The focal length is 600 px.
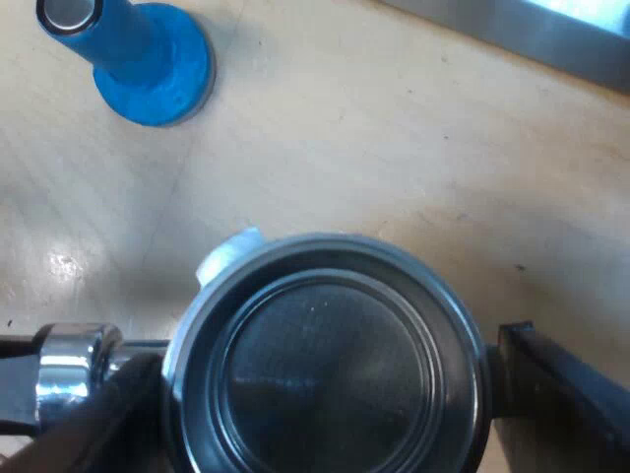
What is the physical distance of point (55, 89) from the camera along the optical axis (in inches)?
10.60

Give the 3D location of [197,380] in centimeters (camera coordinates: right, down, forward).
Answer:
(-2.3, 2.4, 10.7)

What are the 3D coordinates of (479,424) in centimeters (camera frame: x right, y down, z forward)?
(2.8, 3.2, 11.0)

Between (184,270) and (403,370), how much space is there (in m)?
0.157

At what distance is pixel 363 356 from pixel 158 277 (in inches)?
6.27

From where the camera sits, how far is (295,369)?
0.118 meters

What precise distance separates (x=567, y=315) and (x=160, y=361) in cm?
17.3

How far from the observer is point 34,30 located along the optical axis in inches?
10.71

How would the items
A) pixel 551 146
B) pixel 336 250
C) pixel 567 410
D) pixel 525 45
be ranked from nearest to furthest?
pixel 567 410 < pixel 336 250 < pixel 525 45 < pixel 551 146

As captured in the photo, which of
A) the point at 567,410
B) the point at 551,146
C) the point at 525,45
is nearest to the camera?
the point at 567,410

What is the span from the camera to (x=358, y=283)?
0.119m

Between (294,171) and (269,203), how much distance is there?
0.056 feet

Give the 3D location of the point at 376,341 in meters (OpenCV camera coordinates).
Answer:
(0.011, 0.019, 0.120)

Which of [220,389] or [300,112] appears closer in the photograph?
[220,389]

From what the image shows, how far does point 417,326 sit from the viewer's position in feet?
0.390

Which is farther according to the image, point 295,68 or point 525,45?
point 295,68

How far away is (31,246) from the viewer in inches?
10.58

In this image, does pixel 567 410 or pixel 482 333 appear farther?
pixel 482 333

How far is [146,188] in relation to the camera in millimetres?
261

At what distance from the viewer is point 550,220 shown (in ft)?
0.763

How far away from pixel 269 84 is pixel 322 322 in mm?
159

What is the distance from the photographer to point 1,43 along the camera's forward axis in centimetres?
27.5

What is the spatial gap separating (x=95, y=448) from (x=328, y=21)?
0.693ft
